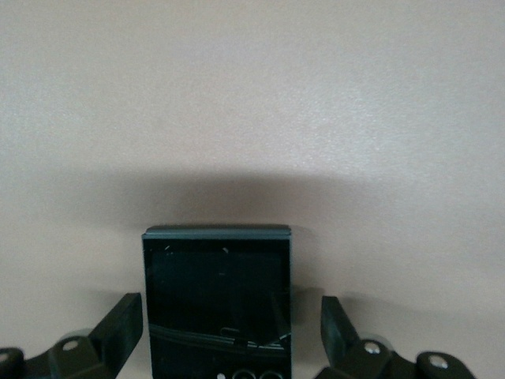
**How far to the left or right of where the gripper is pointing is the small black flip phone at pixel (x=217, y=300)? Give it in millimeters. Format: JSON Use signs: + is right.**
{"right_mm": -7}

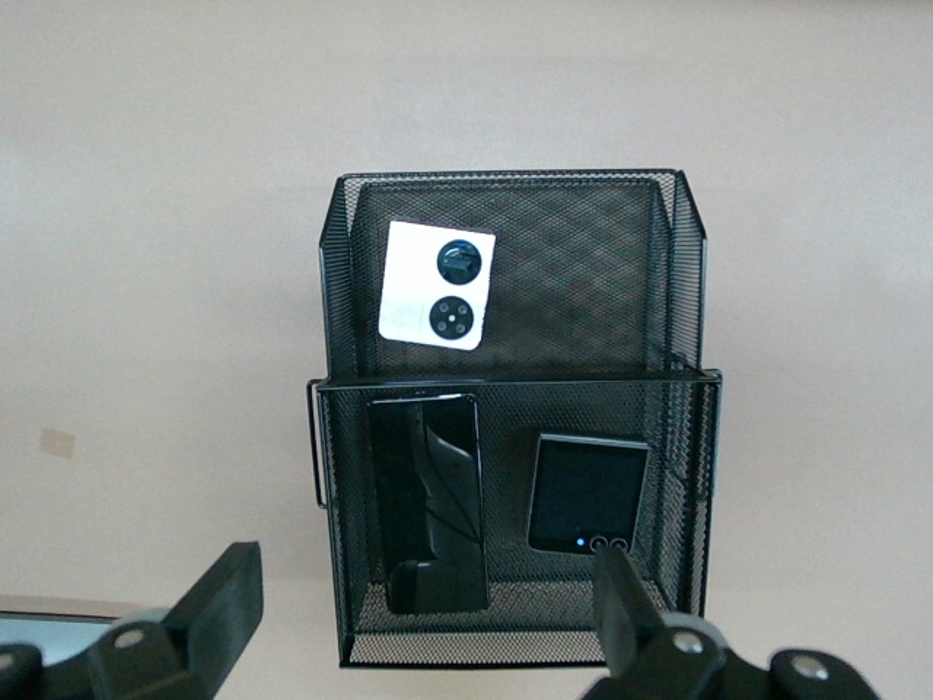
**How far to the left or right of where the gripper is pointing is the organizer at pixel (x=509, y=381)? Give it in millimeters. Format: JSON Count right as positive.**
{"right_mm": 36}

